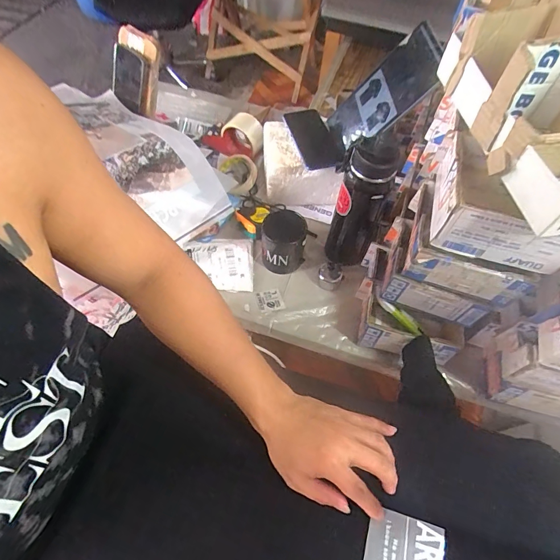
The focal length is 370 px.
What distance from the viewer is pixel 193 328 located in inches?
15.91

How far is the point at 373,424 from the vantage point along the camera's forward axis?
0.445m

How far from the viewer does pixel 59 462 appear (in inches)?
13.86

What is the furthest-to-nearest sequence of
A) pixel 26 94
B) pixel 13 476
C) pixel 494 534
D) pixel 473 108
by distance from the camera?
1. pixel 473 108
2. pixel 494 534
3. pixel 13 476
4. pixel 26 94

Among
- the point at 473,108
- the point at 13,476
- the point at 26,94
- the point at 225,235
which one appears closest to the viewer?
the point at 26,94

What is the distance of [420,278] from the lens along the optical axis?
53.8 centimetres

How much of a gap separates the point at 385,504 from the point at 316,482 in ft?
0.289

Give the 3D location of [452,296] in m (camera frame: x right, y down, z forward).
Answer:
(0.257, 0.025, 0.549)

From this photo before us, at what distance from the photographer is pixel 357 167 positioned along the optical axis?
56.3 centimetres

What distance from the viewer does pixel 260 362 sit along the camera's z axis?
0.436 meters

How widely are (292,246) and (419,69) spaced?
0.398 metres

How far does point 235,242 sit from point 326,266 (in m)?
0.196

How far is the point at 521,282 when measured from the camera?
47.5cm

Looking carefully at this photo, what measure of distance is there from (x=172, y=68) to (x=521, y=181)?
265.2cm

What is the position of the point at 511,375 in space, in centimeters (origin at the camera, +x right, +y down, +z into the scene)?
(33.8, 13.9, 53.8)

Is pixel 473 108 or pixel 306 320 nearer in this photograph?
pixel 473 108

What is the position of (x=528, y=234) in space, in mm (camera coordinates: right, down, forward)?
(283, -52, 420)

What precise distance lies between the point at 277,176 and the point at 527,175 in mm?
472

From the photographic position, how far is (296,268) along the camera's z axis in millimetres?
741

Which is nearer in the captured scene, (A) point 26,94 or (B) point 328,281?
(A) point 26,94

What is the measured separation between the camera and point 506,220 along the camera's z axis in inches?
16.17

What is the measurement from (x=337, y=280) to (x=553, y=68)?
432mm

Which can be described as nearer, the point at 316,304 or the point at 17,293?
the point at 17,293
